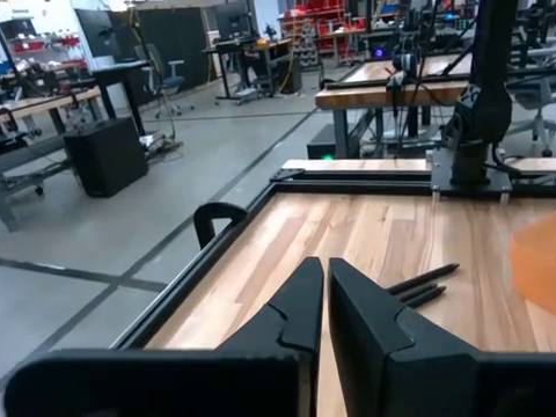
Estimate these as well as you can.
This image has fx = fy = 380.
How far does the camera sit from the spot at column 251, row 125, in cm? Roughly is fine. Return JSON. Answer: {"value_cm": 516}
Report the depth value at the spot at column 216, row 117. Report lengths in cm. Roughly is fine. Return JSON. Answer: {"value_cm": 571}
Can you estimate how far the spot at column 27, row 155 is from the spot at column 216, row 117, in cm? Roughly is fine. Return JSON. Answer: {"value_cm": 280}
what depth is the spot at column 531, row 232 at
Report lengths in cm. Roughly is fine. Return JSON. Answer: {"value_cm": 41}
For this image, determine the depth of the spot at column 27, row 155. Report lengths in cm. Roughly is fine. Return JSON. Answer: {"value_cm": 340}
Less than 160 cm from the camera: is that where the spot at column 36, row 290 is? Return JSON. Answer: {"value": false}
